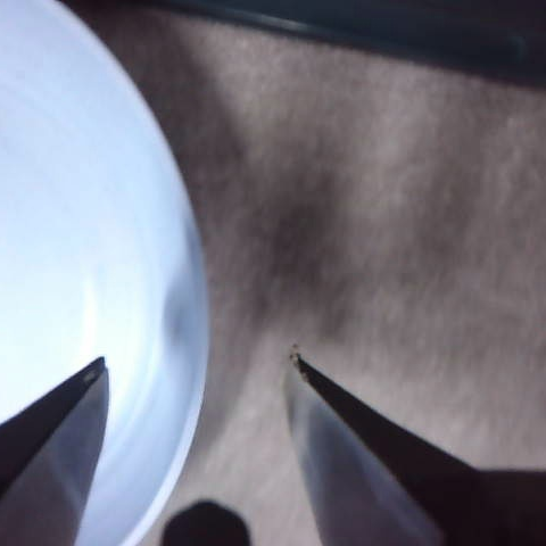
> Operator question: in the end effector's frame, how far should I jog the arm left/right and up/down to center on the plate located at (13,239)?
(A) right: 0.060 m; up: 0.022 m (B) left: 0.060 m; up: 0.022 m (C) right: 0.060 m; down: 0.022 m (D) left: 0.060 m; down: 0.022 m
B
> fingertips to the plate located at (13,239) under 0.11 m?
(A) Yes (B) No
A
